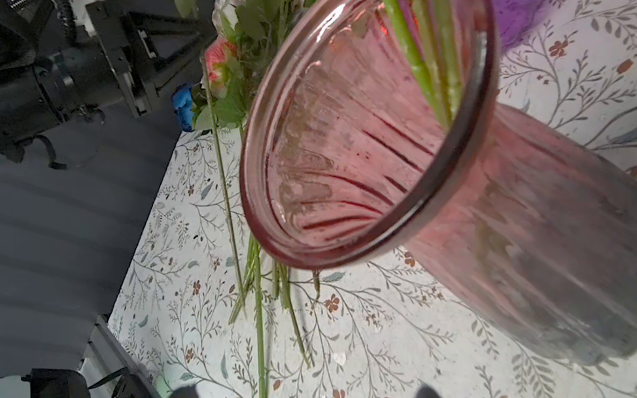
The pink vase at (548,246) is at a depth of 17cm.
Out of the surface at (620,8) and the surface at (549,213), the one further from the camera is the surface at (620,8).
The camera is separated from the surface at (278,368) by 43cm.
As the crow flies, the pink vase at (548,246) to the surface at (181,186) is 63cm.
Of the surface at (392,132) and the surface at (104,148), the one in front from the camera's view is the surface at (392,132).
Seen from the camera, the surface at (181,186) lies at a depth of 71cm.
